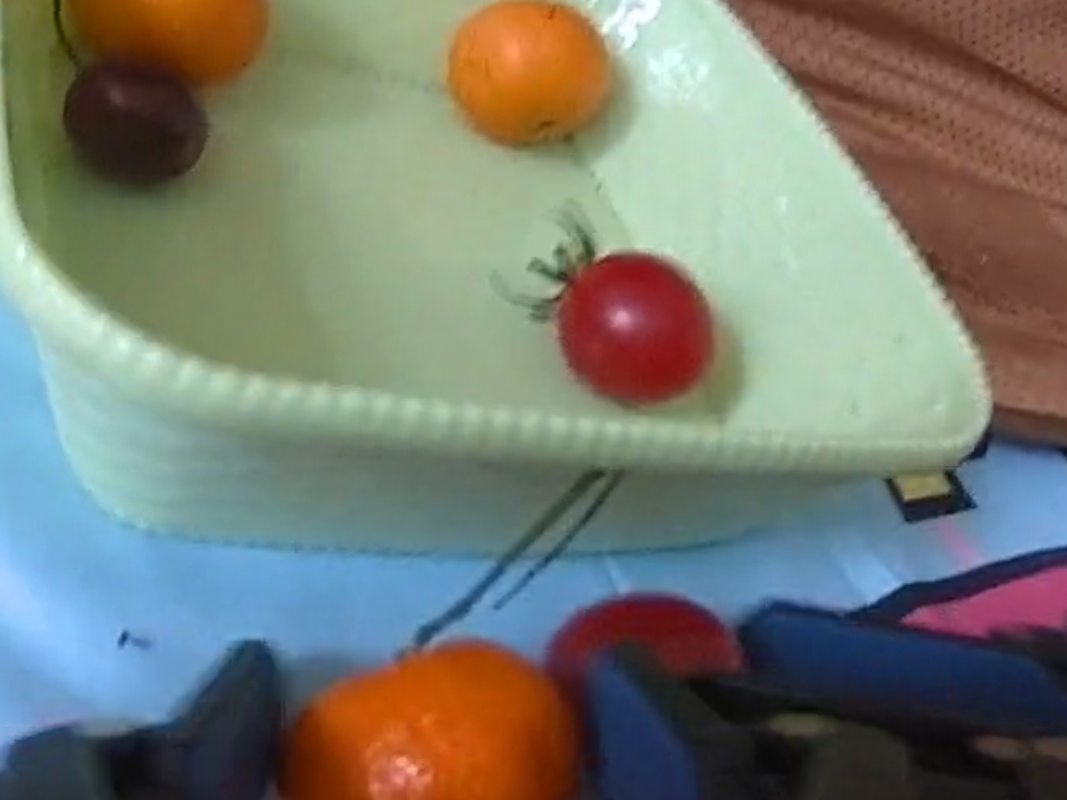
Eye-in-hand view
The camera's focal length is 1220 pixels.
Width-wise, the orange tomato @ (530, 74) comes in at 3.6 centimetres.
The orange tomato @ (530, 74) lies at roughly 26.6 centimetres from the camera.
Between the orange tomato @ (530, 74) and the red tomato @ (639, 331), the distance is 7.5 centimetres.
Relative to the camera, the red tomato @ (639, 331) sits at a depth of 22.5 centimetres.
